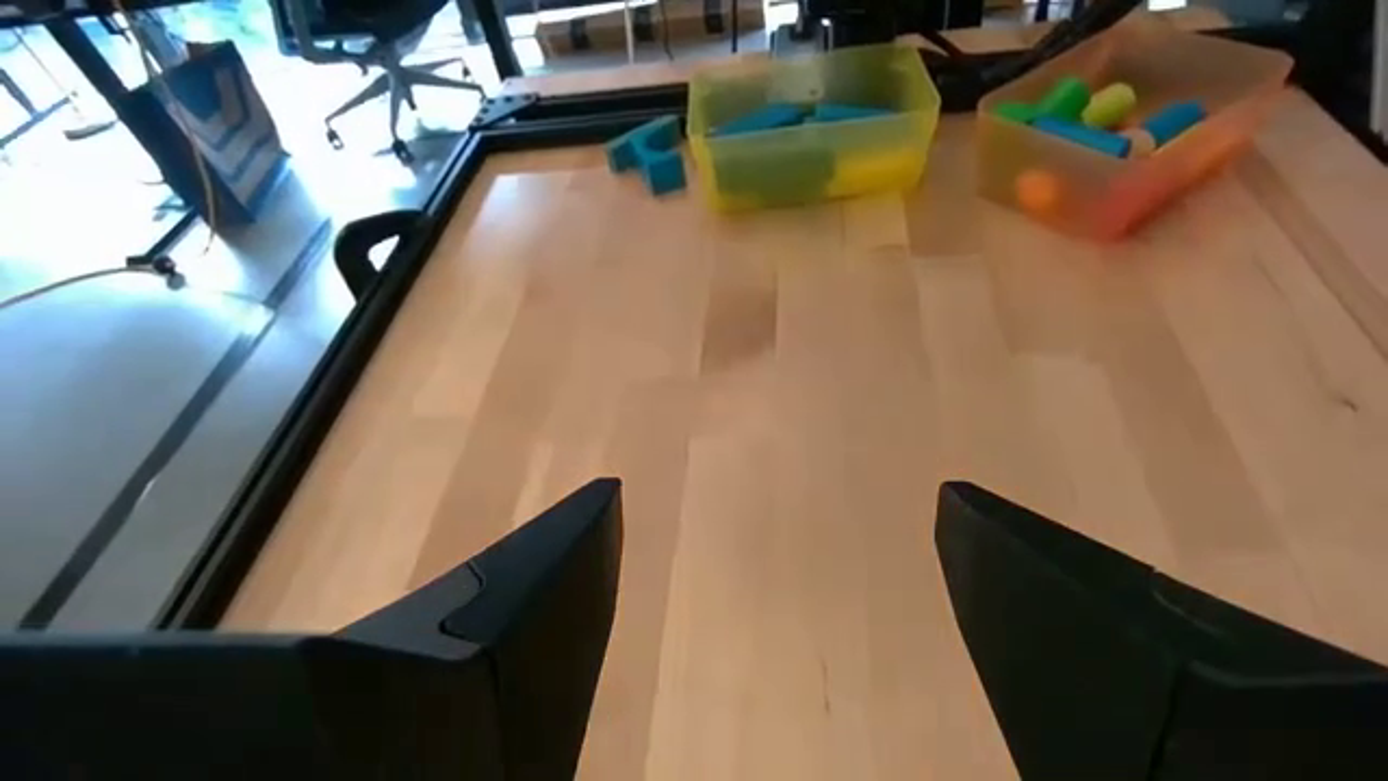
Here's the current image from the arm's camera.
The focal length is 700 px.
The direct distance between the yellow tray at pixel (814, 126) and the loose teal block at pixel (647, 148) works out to 17 cm.
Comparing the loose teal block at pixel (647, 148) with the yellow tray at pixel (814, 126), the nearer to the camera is the yellow tray.
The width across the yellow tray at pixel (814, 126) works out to 18 cm.
